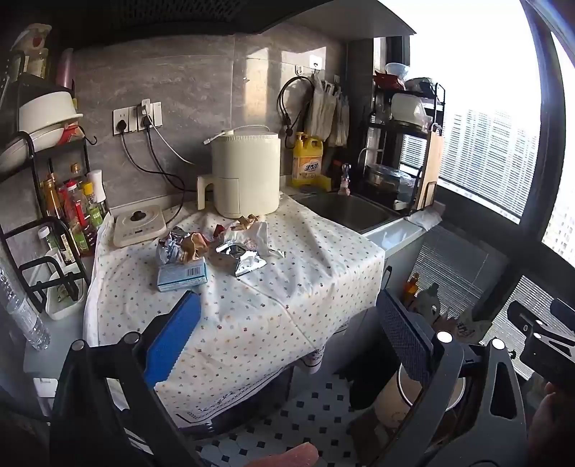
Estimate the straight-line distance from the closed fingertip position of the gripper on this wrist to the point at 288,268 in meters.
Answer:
0.348

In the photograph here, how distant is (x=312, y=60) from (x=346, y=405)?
1.719 metres

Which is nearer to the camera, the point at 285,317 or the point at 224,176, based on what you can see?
the point at 285,317

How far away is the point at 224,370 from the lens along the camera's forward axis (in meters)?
0.348

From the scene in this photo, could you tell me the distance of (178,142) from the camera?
66.3 cm

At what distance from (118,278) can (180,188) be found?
0.433 metres

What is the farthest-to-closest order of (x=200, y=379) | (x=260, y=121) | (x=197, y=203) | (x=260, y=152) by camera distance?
(x=260, y=121)
(x=197, y=203)
(x=260, y=152)
(x=200, y=379)

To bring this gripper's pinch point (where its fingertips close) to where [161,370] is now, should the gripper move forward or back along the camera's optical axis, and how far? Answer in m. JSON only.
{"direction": "back", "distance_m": 0.064}

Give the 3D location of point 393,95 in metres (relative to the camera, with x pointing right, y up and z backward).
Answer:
(0.468, 0.595, -0.758)

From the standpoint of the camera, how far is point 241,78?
0.674 metres

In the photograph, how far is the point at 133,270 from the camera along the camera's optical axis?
423mm

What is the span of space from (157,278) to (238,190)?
1.087 feet

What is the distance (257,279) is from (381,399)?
577mm

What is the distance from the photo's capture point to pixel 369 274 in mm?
529

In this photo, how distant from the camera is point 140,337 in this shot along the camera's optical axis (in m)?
0.066

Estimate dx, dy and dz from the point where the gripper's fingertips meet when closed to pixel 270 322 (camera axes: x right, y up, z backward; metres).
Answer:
(-0.030, -0.132, -0.244)

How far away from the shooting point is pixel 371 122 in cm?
83.9

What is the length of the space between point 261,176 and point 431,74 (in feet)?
3.118

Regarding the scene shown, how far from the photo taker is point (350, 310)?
1.752ft

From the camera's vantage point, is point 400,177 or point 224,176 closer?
point 224,176

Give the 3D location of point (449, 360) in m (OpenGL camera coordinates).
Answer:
(0.058, -0.047, -0.053)

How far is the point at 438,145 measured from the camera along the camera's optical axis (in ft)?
2.126

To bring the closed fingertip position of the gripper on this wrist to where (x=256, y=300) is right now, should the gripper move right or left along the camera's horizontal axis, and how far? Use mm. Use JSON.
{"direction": "left", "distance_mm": 55}

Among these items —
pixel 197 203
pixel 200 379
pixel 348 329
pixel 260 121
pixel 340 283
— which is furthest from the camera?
pixel 260 121

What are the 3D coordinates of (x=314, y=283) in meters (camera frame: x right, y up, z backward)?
(0.055, -0.108, -0.435)

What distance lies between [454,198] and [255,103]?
92.9 cm

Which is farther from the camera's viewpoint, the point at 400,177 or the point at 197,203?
the point at 400,177
